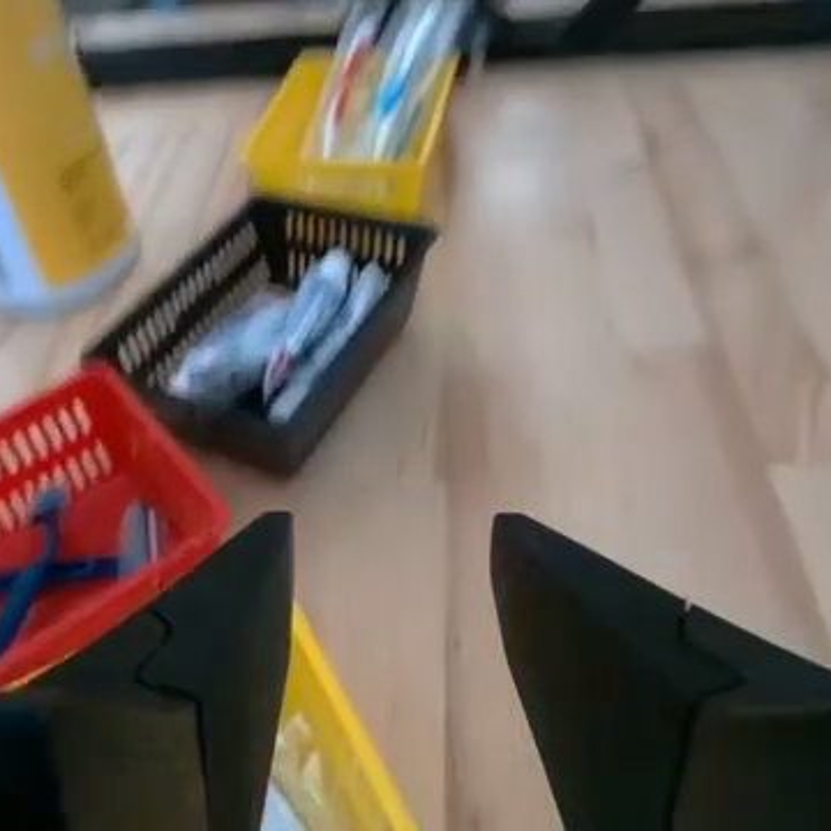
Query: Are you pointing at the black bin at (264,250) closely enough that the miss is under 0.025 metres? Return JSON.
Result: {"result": false}
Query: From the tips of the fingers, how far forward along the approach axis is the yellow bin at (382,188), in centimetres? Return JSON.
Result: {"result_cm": 36.4}
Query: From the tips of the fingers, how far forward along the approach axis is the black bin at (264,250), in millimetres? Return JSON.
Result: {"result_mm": 339}
